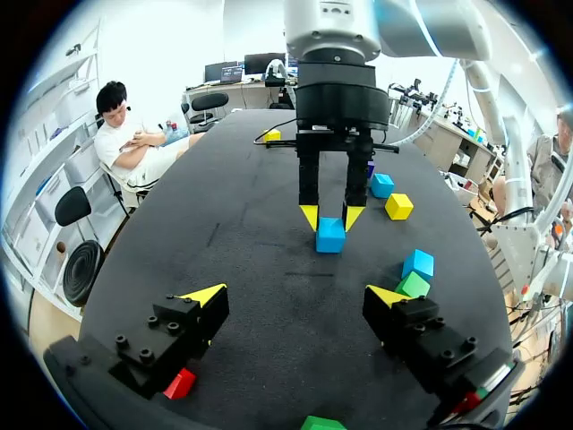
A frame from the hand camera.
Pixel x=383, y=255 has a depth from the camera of 22 cm.
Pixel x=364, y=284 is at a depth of 19 cm.
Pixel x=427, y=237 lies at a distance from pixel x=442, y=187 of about 22 cm.
